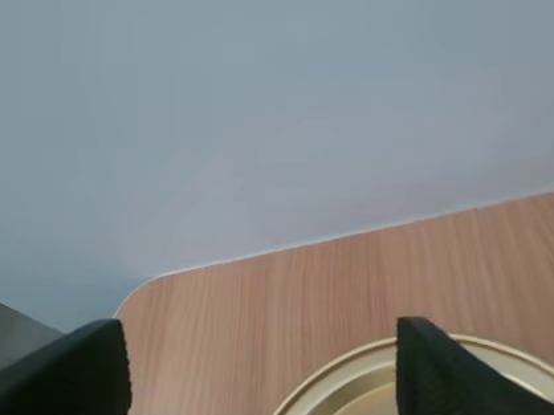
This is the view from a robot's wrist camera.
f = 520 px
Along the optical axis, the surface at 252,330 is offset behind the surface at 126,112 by 73 mm.
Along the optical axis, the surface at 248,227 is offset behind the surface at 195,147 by 65 mm.
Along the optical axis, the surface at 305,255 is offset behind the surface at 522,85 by 119 mm.
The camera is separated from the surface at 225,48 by 248 mm.
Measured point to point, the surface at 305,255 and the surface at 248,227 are 46 mm apart.
